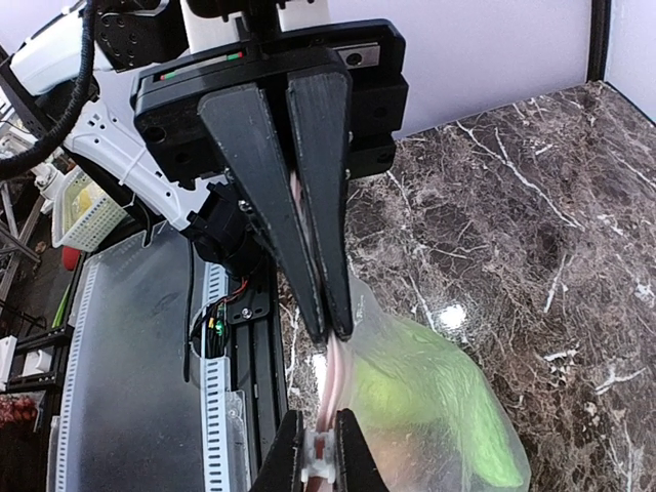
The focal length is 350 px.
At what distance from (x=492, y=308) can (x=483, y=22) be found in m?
0.452

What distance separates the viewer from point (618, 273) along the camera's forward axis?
1.044 feet

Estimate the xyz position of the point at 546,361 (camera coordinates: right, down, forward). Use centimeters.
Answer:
(24.5, 12.3, 30.9)

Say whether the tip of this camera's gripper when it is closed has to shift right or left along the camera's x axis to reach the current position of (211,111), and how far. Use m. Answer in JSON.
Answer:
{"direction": "left", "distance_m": 0.032}

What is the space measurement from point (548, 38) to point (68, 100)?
755 mm

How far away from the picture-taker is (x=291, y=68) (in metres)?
0.099

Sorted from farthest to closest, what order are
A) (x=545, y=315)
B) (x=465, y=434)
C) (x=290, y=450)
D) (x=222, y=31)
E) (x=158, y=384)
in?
(x=158, y=384)
(x=545, y=315)
(x=465, y=434)
(x=222, y=31)
(x=290, y=450)

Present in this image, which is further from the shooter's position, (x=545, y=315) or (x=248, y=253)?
(x=248, y=253)

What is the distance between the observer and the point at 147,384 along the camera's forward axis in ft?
1.561

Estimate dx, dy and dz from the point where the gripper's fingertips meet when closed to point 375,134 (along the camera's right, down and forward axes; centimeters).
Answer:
(2.4, -9.9, 4.7)

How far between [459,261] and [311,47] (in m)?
0.364

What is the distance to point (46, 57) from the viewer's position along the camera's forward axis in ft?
0.697

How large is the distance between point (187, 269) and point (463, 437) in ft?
1.639

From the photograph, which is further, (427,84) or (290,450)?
(427,84)

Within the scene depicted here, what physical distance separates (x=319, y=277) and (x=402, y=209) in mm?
420

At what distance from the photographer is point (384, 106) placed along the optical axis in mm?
129

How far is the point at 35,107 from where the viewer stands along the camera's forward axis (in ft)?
0.893

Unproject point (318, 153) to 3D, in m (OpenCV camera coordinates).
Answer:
(0.000, -0.026, 0.094)

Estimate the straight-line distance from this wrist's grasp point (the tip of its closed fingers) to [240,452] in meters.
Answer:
0.355

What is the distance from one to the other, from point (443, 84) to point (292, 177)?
21.96 inches

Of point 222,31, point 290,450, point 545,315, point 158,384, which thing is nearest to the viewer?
point 290,450

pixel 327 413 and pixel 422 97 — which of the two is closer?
pixel 327 413

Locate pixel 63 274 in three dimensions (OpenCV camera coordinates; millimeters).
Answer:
(-1965, 210, 2206)

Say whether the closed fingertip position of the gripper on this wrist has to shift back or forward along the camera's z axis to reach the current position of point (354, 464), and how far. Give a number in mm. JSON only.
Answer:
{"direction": "back", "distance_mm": 29}

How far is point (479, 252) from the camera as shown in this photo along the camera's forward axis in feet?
1.348

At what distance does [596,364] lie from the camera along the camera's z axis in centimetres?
28.2

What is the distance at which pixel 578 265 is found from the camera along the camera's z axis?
347 mm
